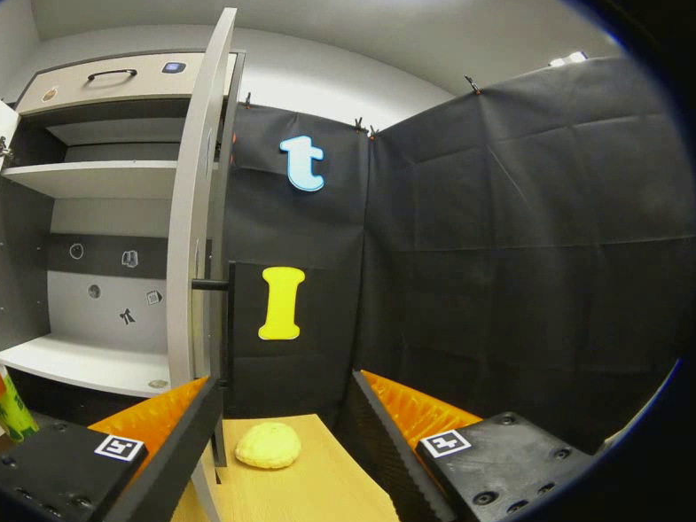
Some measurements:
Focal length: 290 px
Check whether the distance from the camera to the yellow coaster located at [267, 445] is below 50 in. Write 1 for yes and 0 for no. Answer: 1
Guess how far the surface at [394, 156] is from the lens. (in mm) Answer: It's 1169 mm away.
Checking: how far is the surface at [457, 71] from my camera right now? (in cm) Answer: Its depth is about 224.6 cm.
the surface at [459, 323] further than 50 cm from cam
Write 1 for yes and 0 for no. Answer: 1
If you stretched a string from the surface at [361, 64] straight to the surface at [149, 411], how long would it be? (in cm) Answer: About 279.2 cm.
